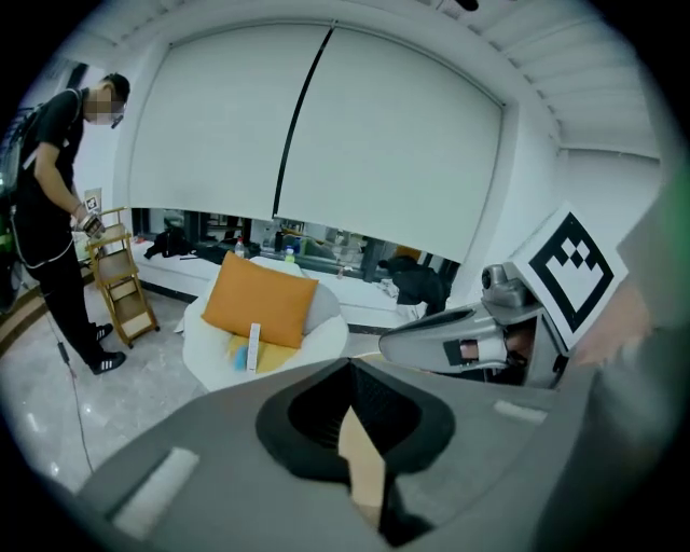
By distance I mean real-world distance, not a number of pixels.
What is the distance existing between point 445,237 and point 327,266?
1.09 m

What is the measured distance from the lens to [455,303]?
4.828 ft

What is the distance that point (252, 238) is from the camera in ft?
5.16

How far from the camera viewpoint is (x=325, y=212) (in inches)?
43.97

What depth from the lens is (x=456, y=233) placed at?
1.30 meters

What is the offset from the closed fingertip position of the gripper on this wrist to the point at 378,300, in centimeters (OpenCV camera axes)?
(24.0, 12.9, 116.6)

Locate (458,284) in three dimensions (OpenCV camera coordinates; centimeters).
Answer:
(112.2, 6.7, 146.6)

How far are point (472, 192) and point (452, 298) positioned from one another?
104.3 cm

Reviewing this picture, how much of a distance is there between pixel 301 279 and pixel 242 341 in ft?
1.47

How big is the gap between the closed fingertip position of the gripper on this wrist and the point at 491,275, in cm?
13.0

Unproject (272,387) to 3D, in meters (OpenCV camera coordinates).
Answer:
(-0.036, 0.052, 0.064)

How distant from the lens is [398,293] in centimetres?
126.1

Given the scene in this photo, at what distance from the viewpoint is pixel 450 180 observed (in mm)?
1089

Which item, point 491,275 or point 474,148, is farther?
point 474,148

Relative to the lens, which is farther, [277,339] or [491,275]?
[277,339]

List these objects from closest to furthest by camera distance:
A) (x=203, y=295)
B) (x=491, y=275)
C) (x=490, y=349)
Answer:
(x=490, y=349) → (x=491, y=275) → (x=203, y=295)

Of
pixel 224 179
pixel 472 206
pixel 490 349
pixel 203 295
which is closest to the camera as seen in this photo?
pixel 490 349

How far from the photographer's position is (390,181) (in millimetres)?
1068

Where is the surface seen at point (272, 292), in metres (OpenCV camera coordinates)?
(-0.373, 0.075, 0.761)

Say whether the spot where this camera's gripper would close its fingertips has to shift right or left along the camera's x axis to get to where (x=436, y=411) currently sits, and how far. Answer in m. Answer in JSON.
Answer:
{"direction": "right", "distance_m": 0.024}

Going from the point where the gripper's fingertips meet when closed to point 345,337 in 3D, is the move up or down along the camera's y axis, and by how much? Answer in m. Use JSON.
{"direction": "down", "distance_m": 0.270}

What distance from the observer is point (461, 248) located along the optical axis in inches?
53.88

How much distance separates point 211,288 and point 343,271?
0.98 m

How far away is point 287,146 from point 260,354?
1276 millimetres

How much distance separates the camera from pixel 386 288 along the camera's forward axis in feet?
4.35

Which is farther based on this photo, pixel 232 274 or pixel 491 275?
pixel 232 274

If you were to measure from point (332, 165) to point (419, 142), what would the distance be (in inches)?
26.92
